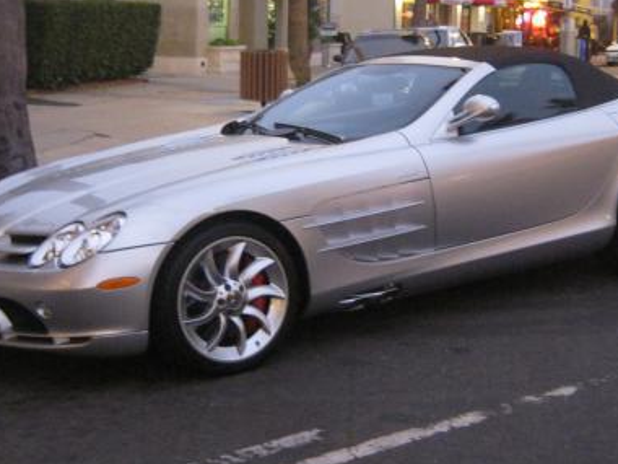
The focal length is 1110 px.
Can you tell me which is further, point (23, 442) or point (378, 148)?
point (378, 148)

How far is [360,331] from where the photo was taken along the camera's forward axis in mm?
5758

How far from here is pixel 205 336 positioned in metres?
5.03

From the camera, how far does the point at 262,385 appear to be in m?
4.96

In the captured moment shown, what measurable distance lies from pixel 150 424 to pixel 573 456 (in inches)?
65.7

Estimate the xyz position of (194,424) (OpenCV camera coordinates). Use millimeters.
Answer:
(-456, 764, 4523)

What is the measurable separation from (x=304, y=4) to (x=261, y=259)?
15178mm

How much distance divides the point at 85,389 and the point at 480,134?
239 cm

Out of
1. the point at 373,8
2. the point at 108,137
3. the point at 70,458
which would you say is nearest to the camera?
the point at 70,458

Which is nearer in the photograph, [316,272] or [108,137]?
[316,272]

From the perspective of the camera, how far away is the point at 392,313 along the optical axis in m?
6.07

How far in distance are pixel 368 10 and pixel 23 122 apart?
104ft

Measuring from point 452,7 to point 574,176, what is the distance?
39.3 metres

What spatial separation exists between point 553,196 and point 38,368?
9.25 ft

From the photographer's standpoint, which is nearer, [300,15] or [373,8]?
[300,15]

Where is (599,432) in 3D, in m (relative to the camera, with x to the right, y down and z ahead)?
(1.12, 0.77, 4.30)

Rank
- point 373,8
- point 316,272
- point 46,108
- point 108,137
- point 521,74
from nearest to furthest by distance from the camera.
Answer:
point 316,272, point 521,74, point 108,137, point 46,108, point 373,8

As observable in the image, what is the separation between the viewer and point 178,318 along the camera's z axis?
4842mm

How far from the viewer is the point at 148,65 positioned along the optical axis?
23.1 metres

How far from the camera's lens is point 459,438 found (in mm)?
4265

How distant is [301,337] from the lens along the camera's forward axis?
5666 mm

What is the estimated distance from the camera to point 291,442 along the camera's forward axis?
4292 millimetres

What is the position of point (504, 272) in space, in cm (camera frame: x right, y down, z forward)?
(105, 22, 595)
